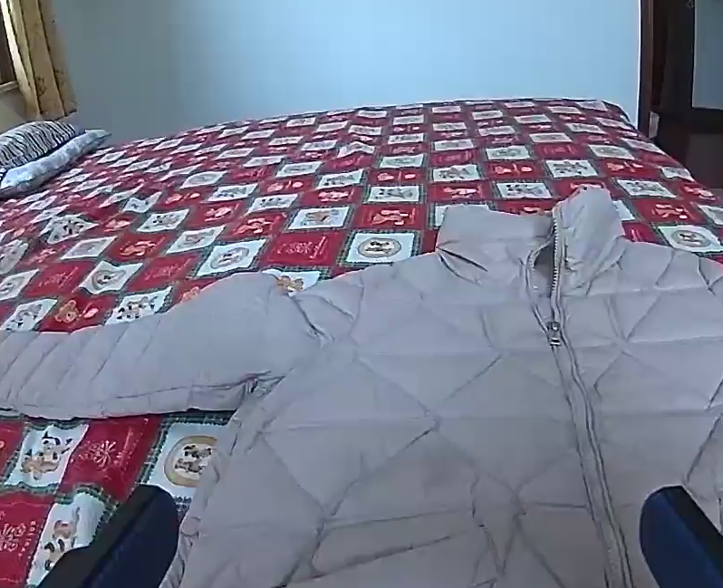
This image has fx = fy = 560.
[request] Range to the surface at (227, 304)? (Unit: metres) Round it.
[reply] 0.48 metres
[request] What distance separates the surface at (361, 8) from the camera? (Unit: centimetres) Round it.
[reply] 209 centimetres
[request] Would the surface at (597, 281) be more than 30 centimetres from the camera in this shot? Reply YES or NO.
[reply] YES
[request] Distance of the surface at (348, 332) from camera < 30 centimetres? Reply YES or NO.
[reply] NO
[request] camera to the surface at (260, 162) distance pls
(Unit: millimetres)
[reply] 1096 millimetres
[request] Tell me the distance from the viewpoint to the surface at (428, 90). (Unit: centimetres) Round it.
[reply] 223 centimetres
